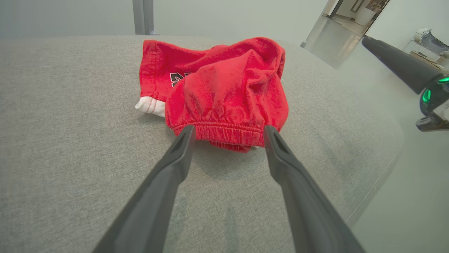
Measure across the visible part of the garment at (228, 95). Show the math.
Physical size ≈ 15.3 cm
Endpoints: (141, 97), (284, 94)
Size in the image = √((284 - 141)² + (97 - 94)²) = 143 px
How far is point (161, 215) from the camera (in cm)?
6.4
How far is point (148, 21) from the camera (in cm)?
60.9
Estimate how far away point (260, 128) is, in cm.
14.8
